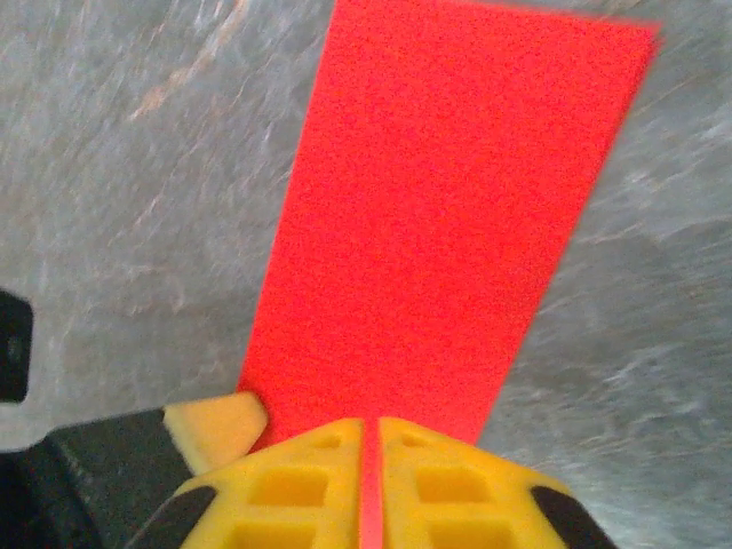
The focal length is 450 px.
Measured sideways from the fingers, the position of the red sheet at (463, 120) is 3 cm to the right.
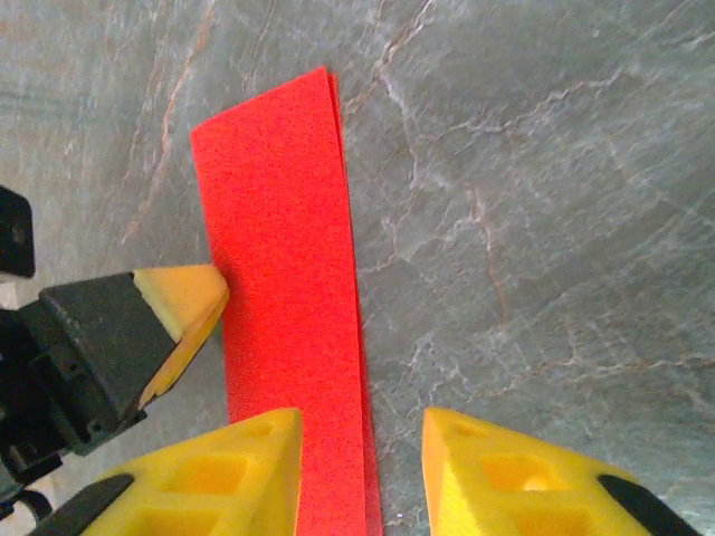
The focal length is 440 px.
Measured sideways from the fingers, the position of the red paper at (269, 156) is 4 cm to the left.
